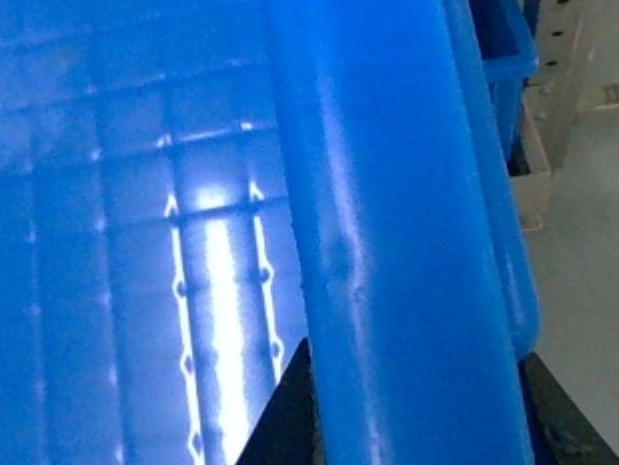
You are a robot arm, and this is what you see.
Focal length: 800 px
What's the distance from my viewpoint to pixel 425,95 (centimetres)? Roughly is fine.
7cm
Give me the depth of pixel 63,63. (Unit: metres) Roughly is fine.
0.24m
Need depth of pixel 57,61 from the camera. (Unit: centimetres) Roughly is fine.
24cm
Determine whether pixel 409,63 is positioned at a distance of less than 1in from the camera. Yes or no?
no
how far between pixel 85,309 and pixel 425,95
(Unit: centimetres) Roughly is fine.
17cm
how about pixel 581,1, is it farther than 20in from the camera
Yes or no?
yes
